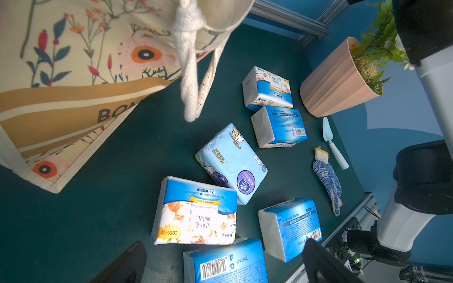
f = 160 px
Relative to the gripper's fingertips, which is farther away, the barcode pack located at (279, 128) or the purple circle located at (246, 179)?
The barcode pack

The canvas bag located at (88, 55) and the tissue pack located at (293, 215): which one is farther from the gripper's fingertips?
The tissue pack

